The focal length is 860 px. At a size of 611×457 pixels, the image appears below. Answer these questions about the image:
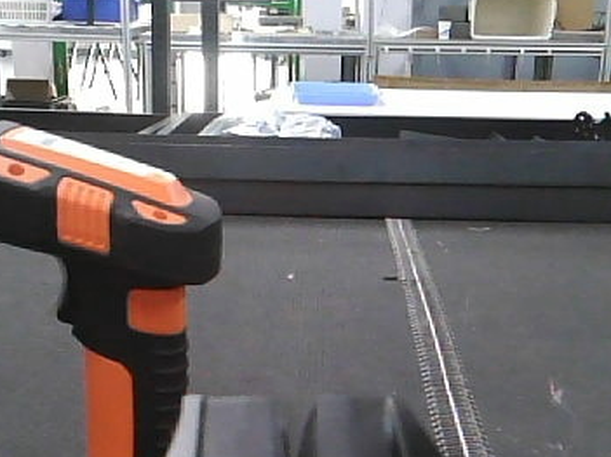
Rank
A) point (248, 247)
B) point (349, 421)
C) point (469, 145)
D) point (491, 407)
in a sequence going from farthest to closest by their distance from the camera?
point (469, 145) > point (248, 247) > point (491, 407) > point (349, 421)

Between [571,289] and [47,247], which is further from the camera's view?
[571,289]

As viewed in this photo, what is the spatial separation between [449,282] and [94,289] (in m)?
0.442

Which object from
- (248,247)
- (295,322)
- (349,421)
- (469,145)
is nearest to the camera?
(349,421)

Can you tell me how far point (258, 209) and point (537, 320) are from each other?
0.385m

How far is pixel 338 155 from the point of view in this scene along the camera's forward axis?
93.5cm

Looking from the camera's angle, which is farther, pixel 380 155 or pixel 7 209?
pixel 380 155

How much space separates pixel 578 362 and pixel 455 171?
0.381m

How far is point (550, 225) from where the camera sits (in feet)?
3.048

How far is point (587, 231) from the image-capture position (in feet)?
2.950

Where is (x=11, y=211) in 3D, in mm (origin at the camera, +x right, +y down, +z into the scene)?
(-113, -7, 330)

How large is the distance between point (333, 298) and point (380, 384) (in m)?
0.160

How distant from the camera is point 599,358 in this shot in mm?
593

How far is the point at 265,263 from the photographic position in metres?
0.782

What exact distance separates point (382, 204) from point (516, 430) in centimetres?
47.5

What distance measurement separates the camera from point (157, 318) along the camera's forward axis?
0.360 metres

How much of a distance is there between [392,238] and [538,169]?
18.9cm

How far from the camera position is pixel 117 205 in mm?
334

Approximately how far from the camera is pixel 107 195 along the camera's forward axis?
1.106 feet

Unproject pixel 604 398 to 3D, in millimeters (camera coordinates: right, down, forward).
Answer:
(184, 105, 536)

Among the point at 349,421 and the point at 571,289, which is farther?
the point at 571,289

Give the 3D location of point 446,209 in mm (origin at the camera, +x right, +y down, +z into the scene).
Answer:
(154, -21, 945)

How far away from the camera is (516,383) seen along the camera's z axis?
1.818 ft
